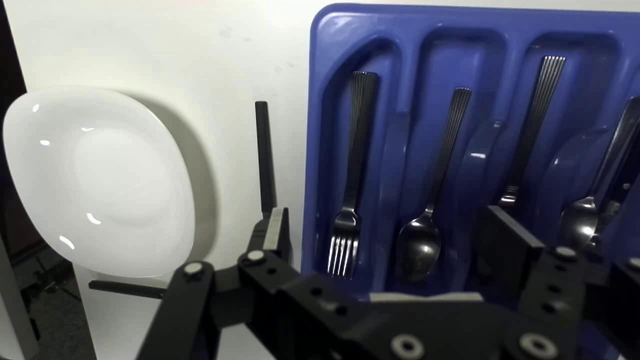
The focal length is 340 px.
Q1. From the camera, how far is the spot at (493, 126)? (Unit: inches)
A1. Approximately 10.1 in.

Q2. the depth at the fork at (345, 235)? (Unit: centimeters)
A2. Looks like 33.6 cm.

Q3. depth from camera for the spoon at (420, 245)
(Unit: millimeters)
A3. 322 mm, roughly.

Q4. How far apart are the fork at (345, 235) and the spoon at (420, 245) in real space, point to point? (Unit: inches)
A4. Close to 2.8 in.

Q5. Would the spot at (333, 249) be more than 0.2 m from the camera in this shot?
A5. yes

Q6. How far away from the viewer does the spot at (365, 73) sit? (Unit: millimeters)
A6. About 284 mm from the camera.

